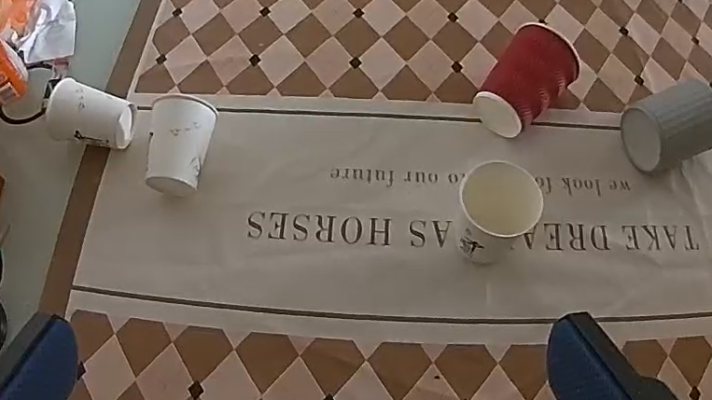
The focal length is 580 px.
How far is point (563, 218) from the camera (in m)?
0.549
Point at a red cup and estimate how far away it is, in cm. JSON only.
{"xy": [535, 70], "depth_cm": 56.6}
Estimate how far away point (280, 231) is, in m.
0.568
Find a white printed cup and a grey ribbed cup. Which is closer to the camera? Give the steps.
White printed cup: at (182, 120), depth ~ 57.2 cm
Grey ribbed cup: at (675, 125), depth ~ 51.1 cm
Compare the depths: 51.1 < 57.2
Answer: grey ribbed cup
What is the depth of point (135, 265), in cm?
55.7
